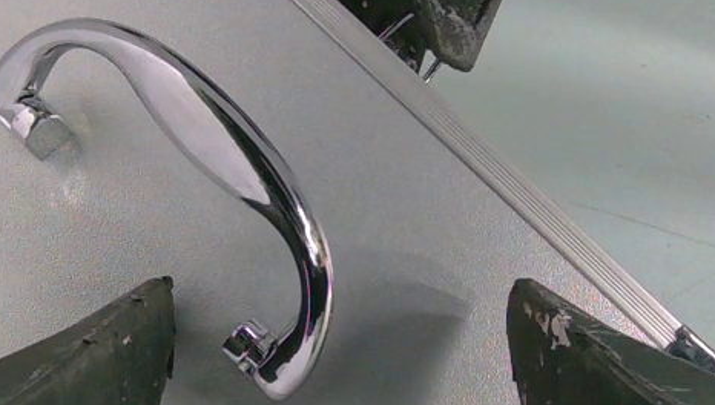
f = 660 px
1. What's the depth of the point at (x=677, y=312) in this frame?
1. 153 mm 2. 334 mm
2. 334 mm
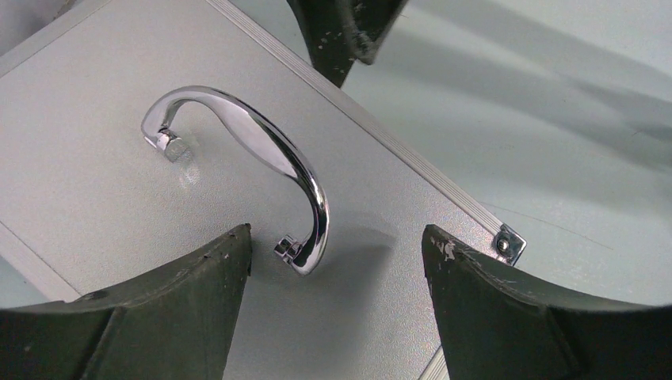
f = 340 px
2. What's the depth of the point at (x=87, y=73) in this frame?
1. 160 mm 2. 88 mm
1. 160 mm
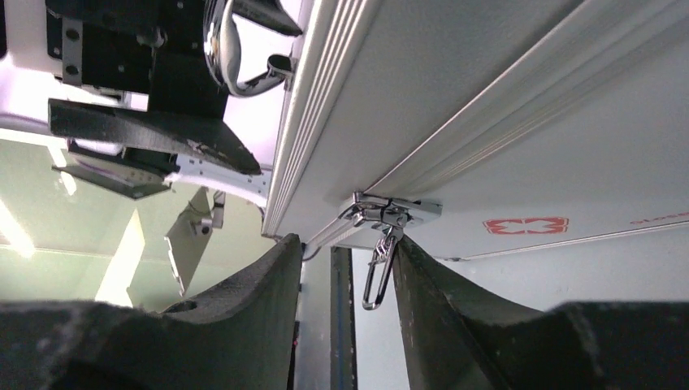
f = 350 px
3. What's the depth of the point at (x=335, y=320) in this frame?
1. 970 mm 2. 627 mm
2. 627 mm
